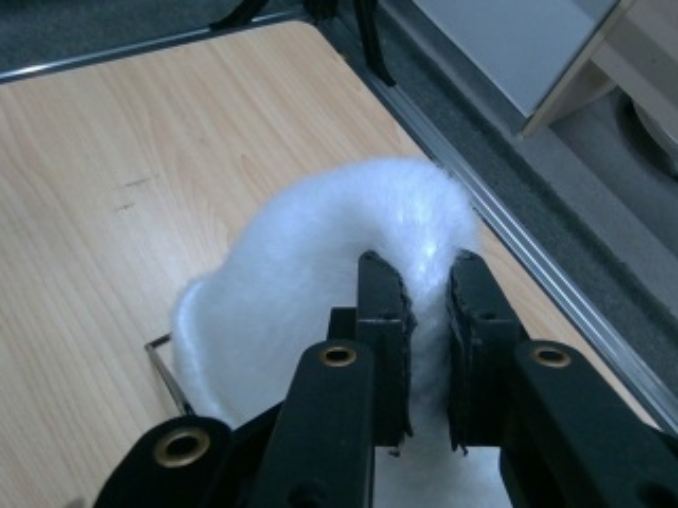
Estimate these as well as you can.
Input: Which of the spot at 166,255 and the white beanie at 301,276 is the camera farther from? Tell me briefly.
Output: The spot at 166,255 is the more distant one.
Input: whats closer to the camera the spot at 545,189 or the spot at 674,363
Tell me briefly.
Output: I'd say the spot at 674,363.
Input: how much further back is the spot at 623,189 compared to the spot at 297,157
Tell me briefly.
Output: 0.97 m farther.
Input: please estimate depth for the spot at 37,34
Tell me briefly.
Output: Approximately 1.26 m.
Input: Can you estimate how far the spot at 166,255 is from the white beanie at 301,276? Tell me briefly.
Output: Best guess: 0.27 m.
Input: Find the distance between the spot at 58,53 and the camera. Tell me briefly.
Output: 1.25 m or so.
